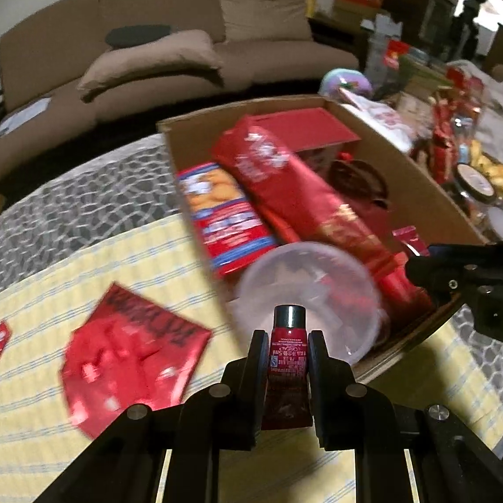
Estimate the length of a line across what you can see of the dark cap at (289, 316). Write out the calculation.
Real size ≈ 1.4 cm
Edge pixels: (274, 315), (305, 317)
Size in pixels = √((305 - 274)² + (317 - 315)²) = 31 px
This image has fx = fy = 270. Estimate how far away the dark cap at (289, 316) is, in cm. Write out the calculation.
Depth = focal length × real size / size in pixels = 270 × 1.4 / 31 = 12.2 cm
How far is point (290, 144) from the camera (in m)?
0.300
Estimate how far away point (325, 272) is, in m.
0.232
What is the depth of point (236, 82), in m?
0.859
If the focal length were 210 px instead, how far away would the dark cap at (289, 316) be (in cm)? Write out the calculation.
Depth = focal length × real size / size in pixels = 210 × 1.4 / 31 = 9.5 cm
